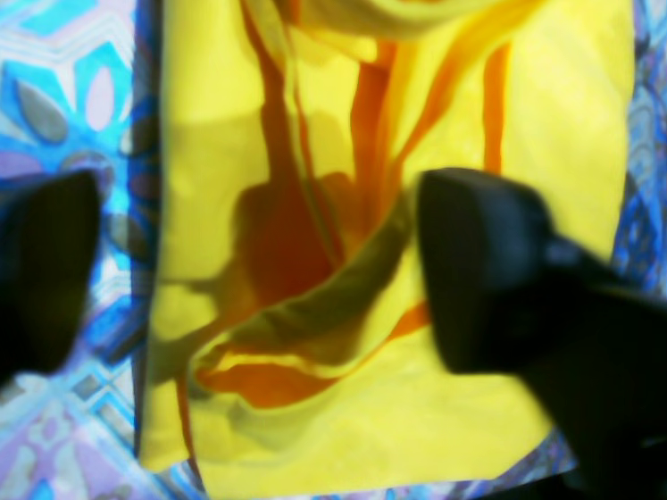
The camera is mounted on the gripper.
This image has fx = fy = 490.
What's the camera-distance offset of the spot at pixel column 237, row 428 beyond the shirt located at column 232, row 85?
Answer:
22 mm.
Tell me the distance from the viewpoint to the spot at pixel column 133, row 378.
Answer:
159 mm.
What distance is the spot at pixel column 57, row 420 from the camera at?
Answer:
146 mm.
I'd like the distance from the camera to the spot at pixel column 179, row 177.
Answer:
126 mm.
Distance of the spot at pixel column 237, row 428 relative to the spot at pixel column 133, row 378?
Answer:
42 mm.
